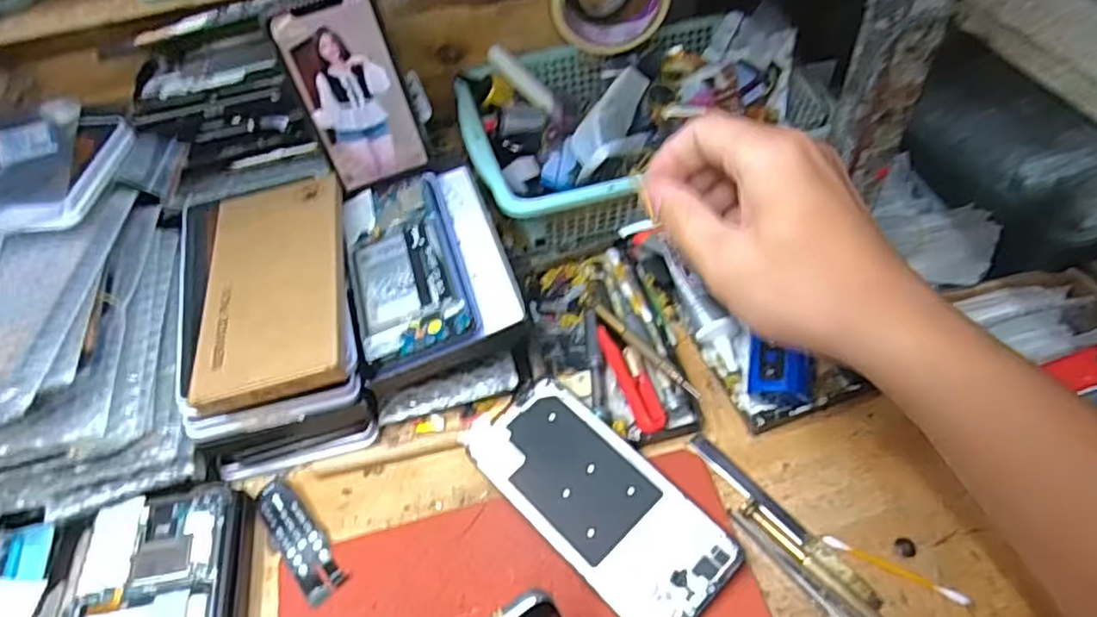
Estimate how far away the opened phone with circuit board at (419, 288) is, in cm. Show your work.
Edges: (370, 187), (420, 359)
Physical size ≈ 12.0 cm
Apparent size = √((420 - 370)² + (359 - 187)²) = 179 px
Focal length ≈ 660 px
Distance from the camera = focal length · physical size / apparent size = 660 · 12.0 / 179 = 44.2 cm
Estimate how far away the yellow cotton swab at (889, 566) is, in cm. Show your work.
Edges: (822, 537), (972, 604)
Physical size ≈ 8.9 cm
Apparent size = √((972 - 822)² + (604 - 537)²) = 164 px
Distance from the camera = focal length · physical size / apparent size = 660 · 8.9 / 164 = 35.8 cm
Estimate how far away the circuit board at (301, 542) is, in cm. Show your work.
Edges: (266, 485), (331, 593)
Physical size ≈ 7.5 cm
Apparent size = √((331 - 266)² + (593 - 485)²) = 126 px
Distance from the camera = focal length · physical size / apparent size = 660 · 7.5 / 126 = 39.3 cm
